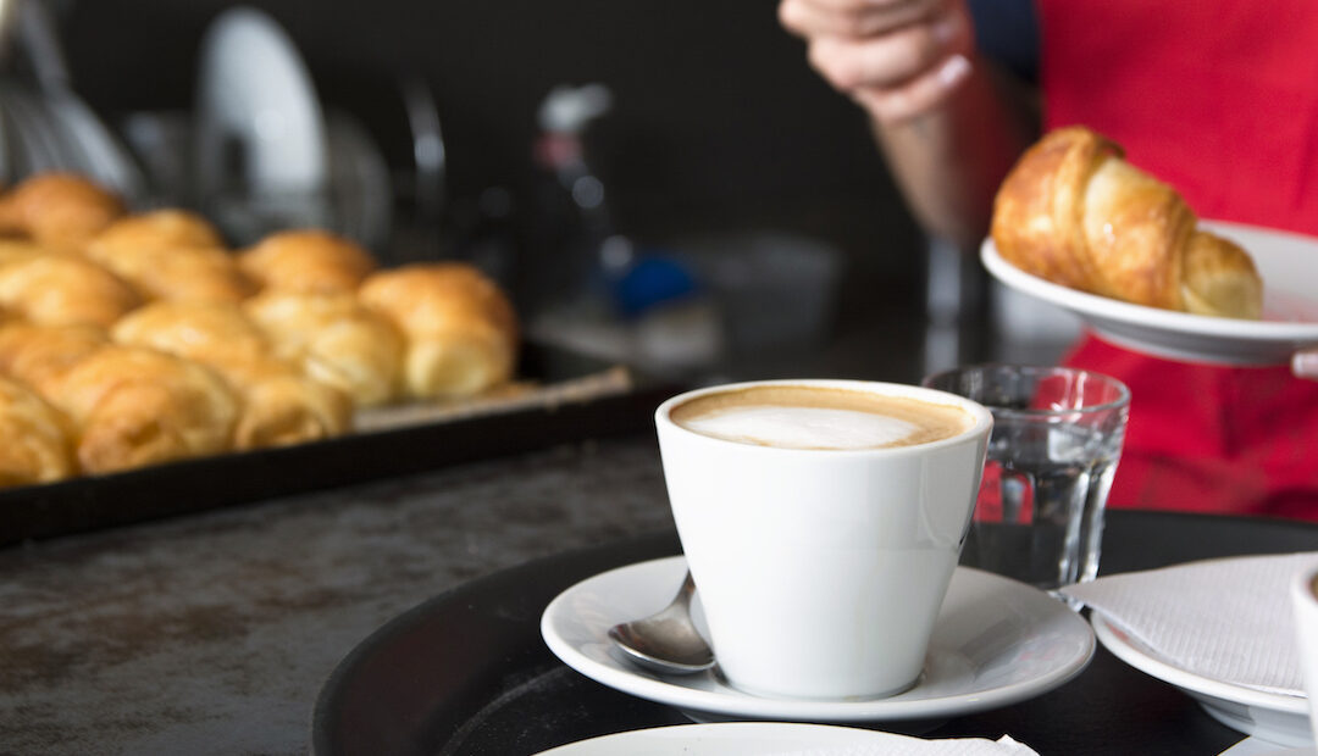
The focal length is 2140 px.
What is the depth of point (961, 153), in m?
1.18
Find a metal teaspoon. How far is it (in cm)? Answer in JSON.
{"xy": [665, 638], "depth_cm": 61.8}
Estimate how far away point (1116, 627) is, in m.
0.62
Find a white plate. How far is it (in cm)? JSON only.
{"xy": [956, 676], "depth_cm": 61.1}
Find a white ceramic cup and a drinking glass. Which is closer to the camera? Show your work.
White ceramic cup: pixel (821, 548), depth ≈ 58.9 cm
Drinking glass: pixel (1042, 467), depth ≈ 73.1 cm
Comparison: 58.9 < 73.1
Closer: white ceramic cup
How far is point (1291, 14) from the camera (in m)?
1.00
